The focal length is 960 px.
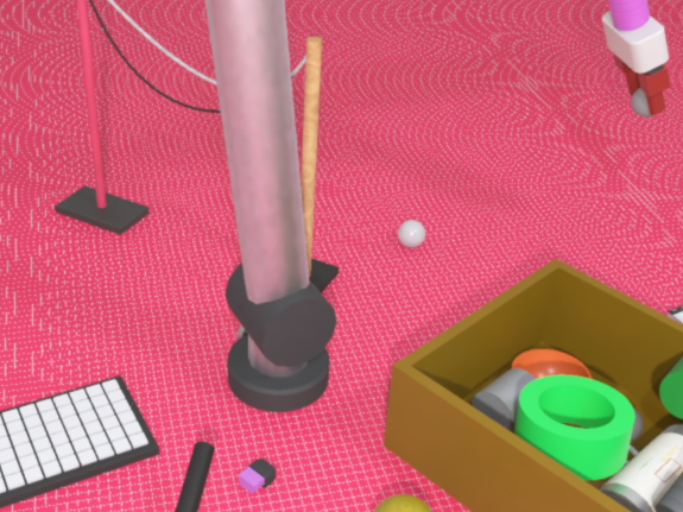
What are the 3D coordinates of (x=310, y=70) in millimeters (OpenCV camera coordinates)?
(-37, -219, 1131)

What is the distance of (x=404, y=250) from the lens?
140.0 cm

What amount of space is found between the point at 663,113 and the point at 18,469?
135.9 cm

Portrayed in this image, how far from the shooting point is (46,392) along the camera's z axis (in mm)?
1113

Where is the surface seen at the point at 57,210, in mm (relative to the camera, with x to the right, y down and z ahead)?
(-425, -68, 1423)

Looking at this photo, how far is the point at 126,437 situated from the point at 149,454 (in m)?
0.03

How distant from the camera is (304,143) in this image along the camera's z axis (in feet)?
3.90

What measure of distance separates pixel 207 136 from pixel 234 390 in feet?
2.16

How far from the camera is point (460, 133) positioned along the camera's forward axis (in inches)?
67.57

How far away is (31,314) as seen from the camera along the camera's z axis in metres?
1.23

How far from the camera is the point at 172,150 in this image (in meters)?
1.61

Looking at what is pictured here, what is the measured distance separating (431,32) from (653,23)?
3.336ft

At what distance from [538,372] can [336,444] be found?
0.903 ft

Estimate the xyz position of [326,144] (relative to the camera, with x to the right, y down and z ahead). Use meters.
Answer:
(-0.027, -0.193, 1.655)

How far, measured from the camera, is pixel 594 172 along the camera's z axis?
5.329 ft

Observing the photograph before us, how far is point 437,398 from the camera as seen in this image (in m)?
0.97

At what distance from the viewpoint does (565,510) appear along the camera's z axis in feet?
2.96
